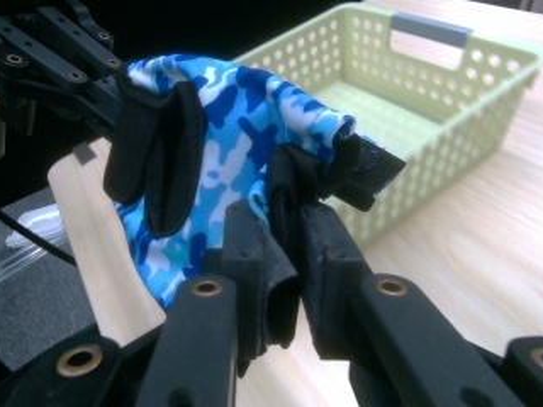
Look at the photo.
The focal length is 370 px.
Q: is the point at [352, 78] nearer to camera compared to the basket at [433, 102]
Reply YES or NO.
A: NO
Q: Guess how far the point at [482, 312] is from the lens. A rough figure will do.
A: Its depth is about 24 centimeters.
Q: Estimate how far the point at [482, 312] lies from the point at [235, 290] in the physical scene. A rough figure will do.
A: 23 centimeters or so.
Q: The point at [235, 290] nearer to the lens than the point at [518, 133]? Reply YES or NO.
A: YES
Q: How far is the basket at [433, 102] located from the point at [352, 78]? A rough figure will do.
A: approx 11 centimeters
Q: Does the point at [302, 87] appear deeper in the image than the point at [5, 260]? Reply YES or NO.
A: NO
